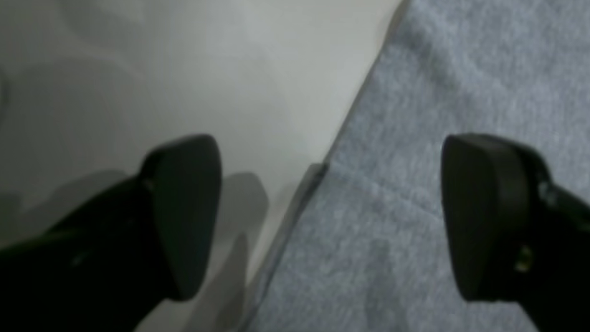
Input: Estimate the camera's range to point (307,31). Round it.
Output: 22 cm
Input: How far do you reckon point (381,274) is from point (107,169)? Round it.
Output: 16 cm
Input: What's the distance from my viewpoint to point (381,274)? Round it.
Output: 22 cm
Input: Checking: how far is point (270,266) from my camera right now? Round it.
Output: 21 cm
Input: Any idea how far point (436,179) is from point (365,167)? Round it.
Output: 4 cm
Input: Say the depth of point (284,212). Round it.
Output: 22 cm
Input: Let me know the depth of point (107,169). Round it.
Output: 21 cm
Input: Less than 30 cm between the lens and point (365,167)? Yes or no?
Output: Yes
